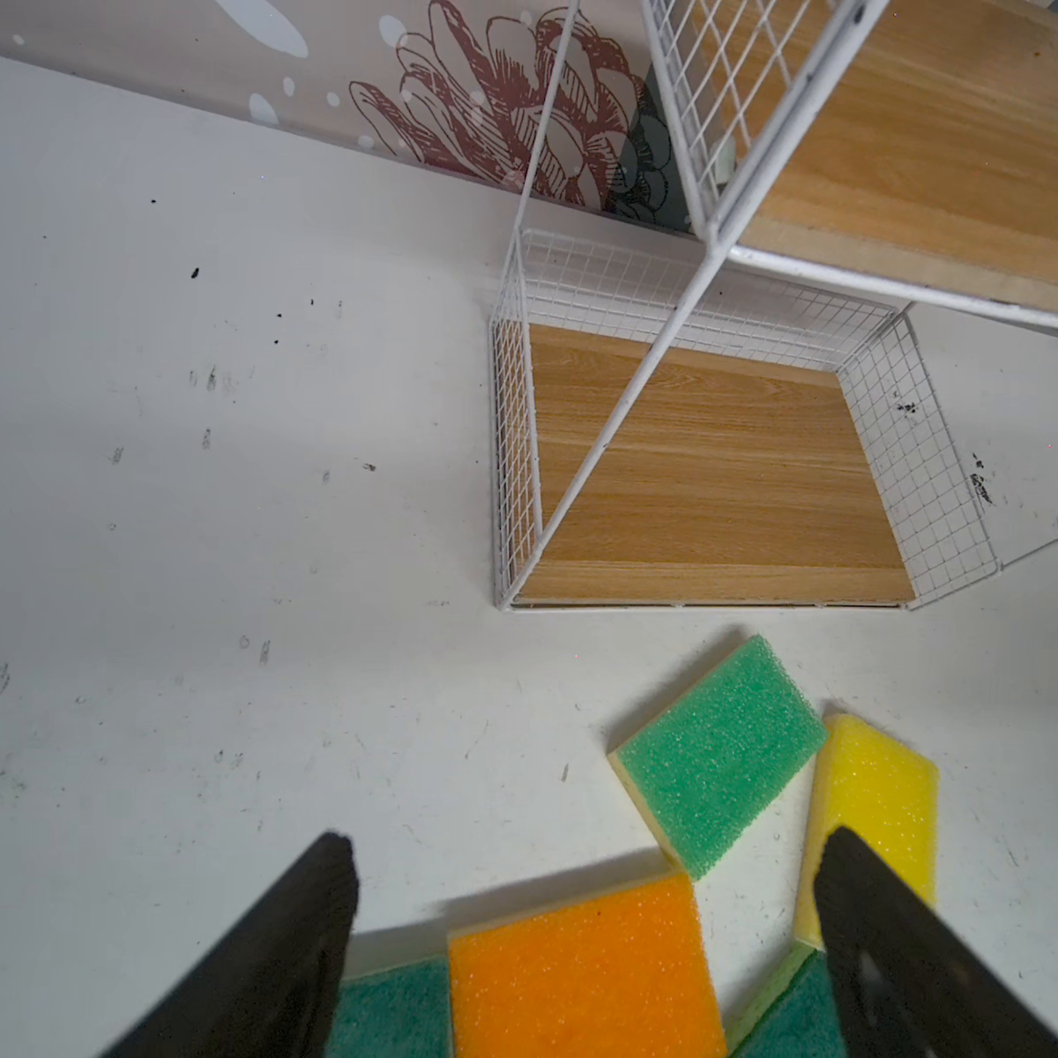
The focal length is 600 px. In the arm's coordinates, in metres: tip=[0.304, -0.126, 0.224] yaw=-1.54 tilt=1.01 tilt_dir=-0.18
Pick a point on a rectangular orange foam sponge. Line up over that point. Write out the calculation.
Rectangular orange foam sponge: pixel (589, 979)
Spot straight below the gripper: (425, 872)
Gap right in the picture ~ 0.072 m
Gap up in the picture ~ -0.039 m
Picture right, in the arm's axes = (cos(yaw), sin(yaw)) = (cos(-1.54), sin(-1.54)) = (0.031, -1.000)
Picture up, in the arm's axes = (-sin(yaw), cos(yaw)) = (1.000, 0.031)
Move = gap right * picture right + gap up * picture up = 0.072 * (0.031, -1.000) + (-0.039) * (1.000, 0.031) = (-0.037, -0.073) m
Goal = tip + move = (0.304, -0.126) + (-0.037, -0.073) = (0.267, -0.199) m
Length of the move = sqrt((-0.037)**2 + (-0.073)**2) = 0.082 m
Lined up before the move (within 0.02 m)? 0.082 >= 0.02, so no
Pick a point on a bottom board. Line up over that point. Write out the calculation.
Bottom board: pixel (730, 497)
Spot straight below the gripper: (425, 872)
Gap right in the picture ~ 0.177 m
Gap up in the picture ~ 0.207 m
Picture right, in the arm's axes = (cos(yaw), sin(yaw)) = (cos(-1.54), sin(-1.54)) = (0.031, -1.000)
Picture up, in the arm's axes = (-sin(yaw), cos(yaw)) = (1.000, 0.031)
Move = gap right * picture right + gap up * picture up = 0.177 * (0.031, -1.000) + 0.207 * (1.000, 0.031) = (0.212, -0.171) m
Goal = tip + move = (0.304, -0.126) + (0.212, -0.171) = (0.516, -0.297) m
Length of the move = sqrt(0.212**2 + (-0.171)**2) = 0.272 m
Lined up before the move (within 0.02 m)? 0.272 >= 0.02, so no
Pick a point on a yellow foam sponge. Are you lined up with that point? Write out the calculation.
Yellow foam sponge: pixel (877, 780)
Spot straight below the gripper: (425, 872)
Gap right in the picture ~ 0.248 m
Gap up in the picture ~ 0.040 m
Picture right, in the arm's axes = (cos(yaw), sin(yaw)) = (cos(-1.54), sin(-1.54)) = (0.031, -1.000)
Picture up, in the arm's axes = (-sin(yaw), cos(yaw)) = (1.000, 0.031)
Move = gap right * picture right + gap up * picture up = 0.248 * (0.031, -1.000) + 0.040 * (1.000, 0.031) = (0.048, -0.247) m
Goal = tip + move = (0.304, -0.126) + (0.048, -0.247) = (0.352, -0.373) m
Length of the move = sqrt(0.048**2 + (-0.247)**2) = 0.252 m
Lined up (within 0.02 m)? 0.252 >= 0.02, so no
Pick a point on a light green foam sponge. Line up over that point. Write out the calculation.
Light green foam sponge: pixel (724, 747)
Spot straight below the gripper: (425, 872)
Gap right in the picture ~ 0.150 m
Gap up in the picture ~ 0.053 m
Picture right, in the arm's axes = (cos(yaw), sin(yaw)) = (cos(-1.54), sin(-1.54)) = (0.031, -1.000)
Picture up, in the arm's axes = (-sin(yaw), cos(yaw)) = (1.000, 0.031)
Move = gap right * picture right + gap up * picture up = 0.150 * (0.031, -1.000) + 0.053 * (1.000, 0.031) = (0.058, -0.148) m
Goal = tip + move = (0.304, -0.126) + (0.058, -0.148) = (0.362, -0.274) m
Length of the move = sqrt(0.058**2 + (-0.148)**2) = 0.159 m
Lined up before the move (within 0.02 m)? 0.159 >= 0.02, so no
